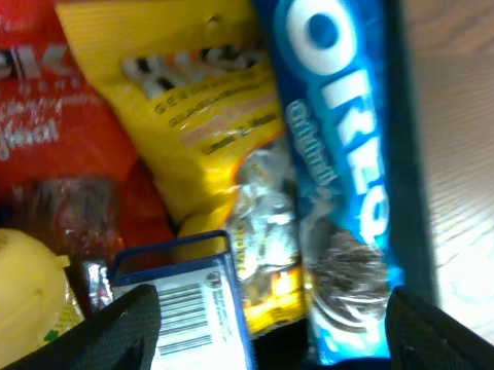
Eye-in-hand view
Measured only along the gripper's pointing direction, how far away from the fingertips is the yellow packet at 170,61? 6.2 centimetres.
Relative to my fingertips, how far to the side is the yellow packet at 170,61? Should be 3.7 centimetres to the left.
